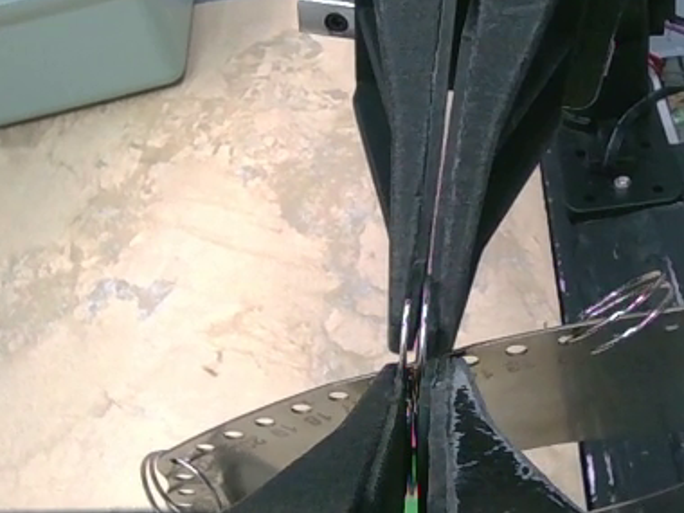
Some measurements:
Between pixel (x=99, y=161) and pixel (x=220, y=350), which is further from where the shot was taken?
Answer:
Pixel (x=99, y=161)
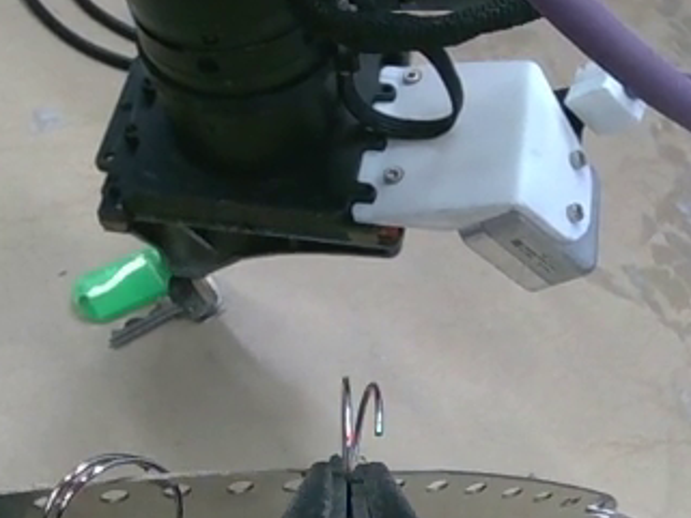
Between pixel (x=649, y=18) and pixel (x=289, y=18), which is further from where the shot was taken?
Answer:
Pixel (x=649, y=18)
